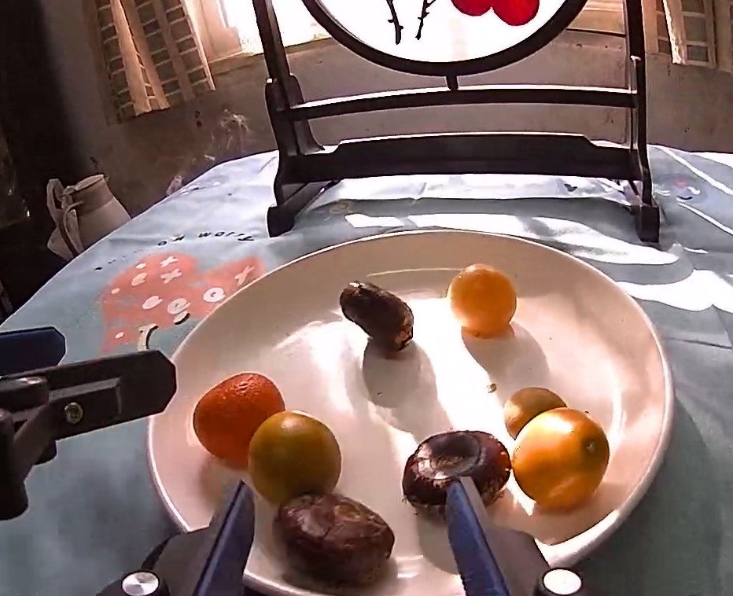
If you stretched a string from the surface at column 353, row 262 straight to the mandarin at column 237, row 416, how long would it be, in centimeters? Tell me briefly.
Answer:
Straight line: 15.7 centimeters.
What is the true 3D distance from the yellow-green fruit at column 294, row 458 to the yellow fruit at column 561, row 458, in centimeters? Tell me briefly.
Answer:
It's about 10.0 centimeters.
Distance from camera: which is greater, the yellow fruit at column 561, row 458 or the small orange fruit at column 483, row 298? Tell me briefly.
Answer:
The small orange fruit is further.
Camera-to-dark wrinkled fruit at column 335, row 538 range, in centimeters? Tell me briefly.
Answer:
It's about 14.8 centimeters away.
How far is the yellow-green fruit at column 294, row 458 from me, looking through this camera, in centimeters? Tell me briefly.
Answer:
About 17.8 centimeters from the camera.
